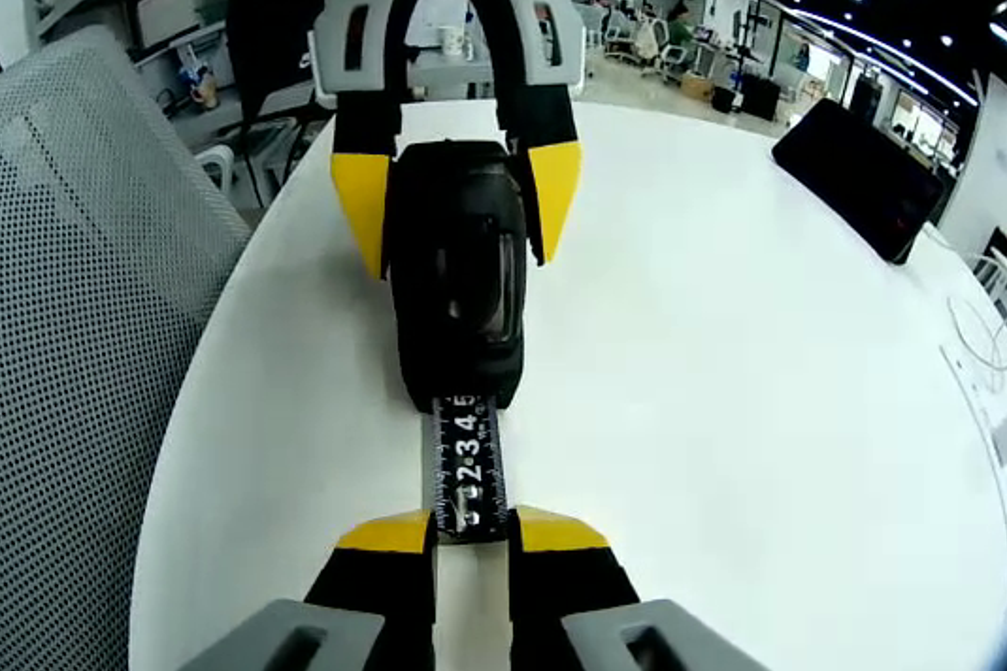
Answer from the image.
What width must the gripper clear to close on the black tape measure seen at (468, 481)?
0.021m.
